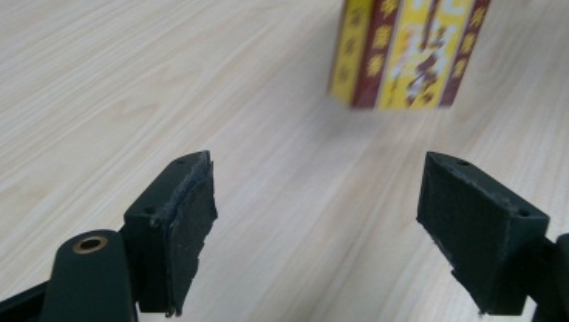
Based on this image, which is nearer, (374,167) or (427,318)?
(427,318)

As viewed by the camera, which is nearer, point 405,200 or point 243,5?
point 405,200

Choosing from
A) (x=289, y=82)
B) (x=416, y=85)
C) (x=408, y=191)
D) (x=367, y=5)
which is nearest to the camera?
(x=367, y=5)

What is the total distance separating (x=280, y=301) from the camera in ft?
0.50

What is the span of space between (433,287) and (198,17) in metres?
0.26

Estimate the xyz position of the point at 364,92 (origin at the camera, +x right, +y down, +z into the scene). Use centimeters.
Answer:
(3.6, -3.1, 15.2)

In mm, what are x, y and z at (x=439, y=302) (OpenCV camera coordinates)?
(69, 63, 150)

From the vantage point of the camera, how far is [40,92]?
0.766 ft

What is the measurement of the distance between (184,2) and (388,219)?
249 mm

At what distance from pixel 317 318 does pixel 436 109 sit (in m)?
0.15

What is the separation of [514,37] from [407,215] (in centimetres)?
18.0

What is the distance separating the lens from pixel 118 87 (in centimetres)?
23.4

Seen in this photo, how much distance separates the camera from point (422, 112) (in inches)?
8.31

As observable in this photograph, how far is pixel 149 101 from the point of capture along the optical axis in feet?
0.74

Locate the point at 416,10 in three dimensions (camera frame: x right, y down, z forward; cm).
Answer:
(5.6, -6.4, 14.1)

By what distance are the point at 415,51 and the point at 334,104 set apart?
0.241 feet

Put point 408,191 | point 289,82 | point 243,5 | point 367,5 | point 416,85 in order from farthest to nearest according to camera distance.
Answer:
point 243,5 > point 289,82 > point 408,191 > point 416,85 > point 367,5

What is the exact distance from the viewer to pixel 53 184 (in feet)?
0.63

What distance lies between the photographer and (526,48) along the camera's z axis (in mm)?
240

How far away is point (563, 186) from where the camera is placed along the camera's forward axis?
179 mm

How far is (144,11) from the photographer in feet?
0.93

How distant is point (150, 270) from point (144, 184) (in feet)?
0.43

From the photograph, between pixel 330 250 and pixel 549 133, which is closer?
pixel 330 250
